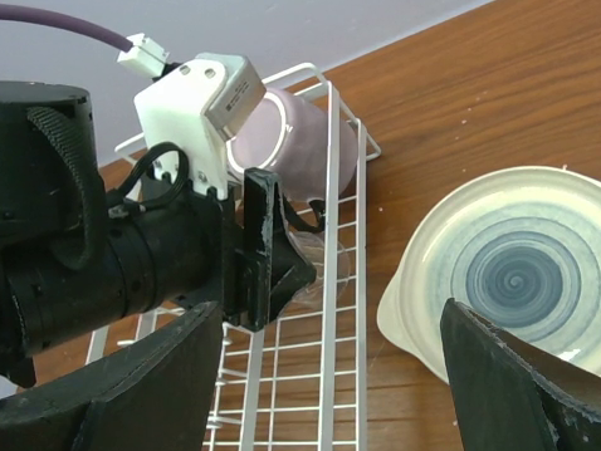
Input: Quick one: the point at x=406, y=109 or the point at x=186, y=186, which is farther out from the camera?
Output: point at x=406, y=109
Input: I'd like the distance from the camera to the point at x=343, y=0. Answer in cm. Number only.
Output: 54.3
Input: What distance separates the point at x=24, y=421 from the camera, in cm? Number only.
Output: 6.2
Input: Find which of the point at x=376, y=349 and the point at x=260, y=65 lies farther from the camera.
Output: point at x=260, y=65
